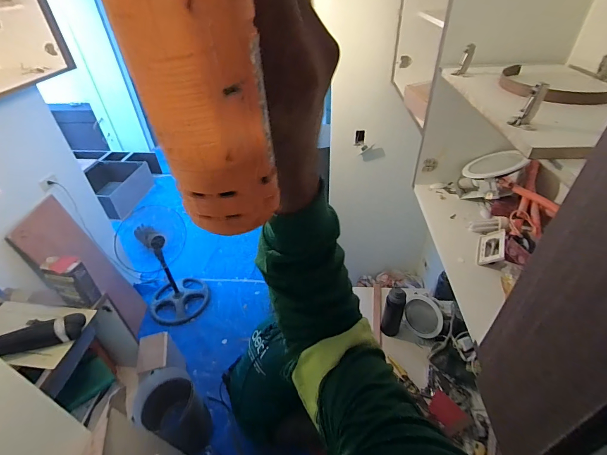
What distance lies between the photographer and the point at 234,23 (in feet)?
0.352

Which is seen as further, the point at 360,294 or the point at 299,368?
the point at 360,294

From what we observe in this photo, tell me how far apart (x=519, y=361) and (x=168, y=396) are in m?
1.736

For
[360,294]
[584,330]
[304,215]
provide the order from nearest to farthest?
[304,215] → [584,330] → [360,294]

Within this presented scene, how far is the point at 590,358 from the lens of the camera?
13.95 inches

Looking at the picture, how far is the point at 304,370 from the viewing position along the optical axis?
350 mm

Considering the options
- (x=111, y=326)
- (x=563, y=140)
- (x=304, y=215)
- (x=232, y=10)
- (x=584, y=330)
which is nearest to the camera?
(x=232, y=10)

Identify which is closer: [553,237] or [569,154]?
[553,237]

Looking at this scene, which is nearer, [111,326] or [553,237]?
[553,237]

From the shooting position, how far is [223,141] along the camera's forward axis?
123 millimetres

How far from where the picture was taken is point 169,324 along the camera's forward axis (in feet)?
8.286

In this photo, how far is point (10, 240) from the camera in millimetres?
1657

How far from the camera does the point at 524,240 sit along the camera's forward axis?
80.9 cm

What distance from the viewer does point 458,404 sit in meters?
1.107

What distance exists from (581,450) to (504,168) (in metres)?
0.791

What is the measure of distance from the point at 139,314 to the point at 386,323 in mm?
2084

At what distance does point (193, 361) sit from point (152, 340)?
45.1 cm

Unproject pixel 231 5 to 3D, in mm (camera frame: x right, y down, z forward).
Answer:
(-23, -72, 103)

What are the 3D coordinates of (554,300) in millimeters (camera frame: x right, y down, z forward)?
(327, 95, 412)

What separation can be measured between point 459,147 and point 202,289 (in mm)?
2259

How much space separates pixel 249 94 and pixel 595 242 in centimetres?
40.4

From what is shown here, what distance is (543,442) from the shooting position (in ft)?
1.415

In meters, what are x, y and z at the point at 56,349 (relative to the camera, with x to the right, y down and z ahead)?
(-1.062, 0.524, 1.360)
